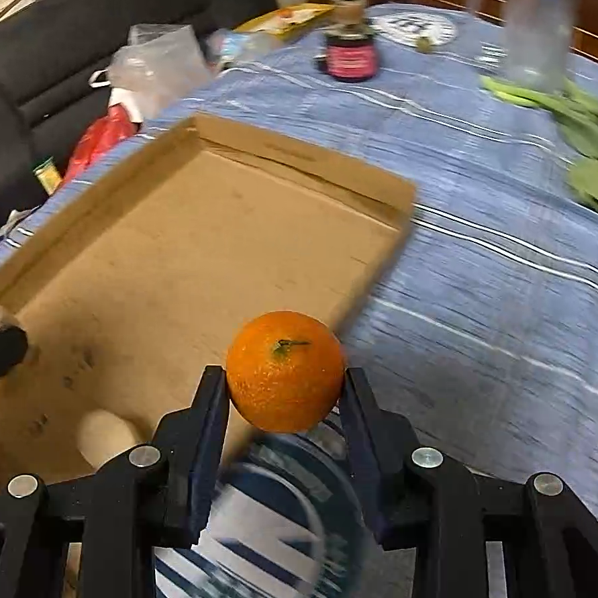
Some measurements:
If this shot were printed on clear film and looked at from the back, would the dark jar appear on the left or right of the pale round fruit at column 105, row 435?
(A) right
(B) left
(B) left
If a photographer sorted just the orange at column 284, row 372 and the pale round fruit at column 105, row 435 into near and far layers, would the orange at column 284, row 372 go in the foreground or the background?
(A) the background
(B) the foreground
(B) the foreground
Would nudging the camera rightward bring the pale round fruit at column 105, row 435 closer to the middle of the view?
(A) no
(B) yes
(A) no
